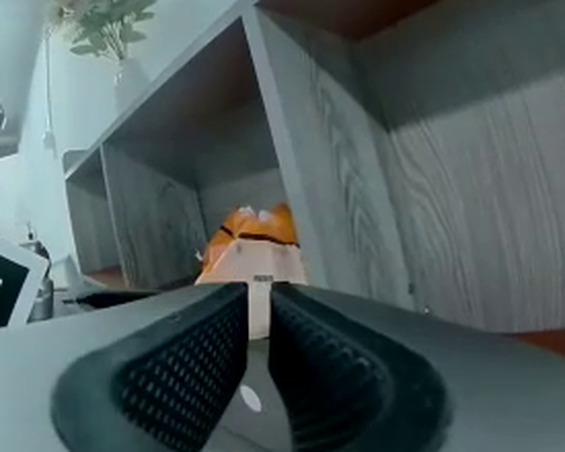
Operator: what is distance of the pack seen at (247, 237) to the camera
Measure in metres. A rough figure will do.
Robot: 0.23
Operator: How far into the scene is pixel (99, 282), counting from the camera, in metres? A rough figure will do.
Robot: 0.51
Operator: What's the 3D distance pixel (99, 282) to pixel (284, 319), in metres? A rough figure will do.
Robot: 0.52
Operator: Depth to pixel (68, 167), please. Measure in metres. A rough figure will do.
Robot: 0.59
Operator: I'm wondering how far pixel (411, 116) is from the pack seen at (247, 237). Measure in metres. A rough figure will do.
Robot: 0.16
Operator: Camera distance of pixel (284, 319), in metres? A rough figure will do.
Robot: 0.11
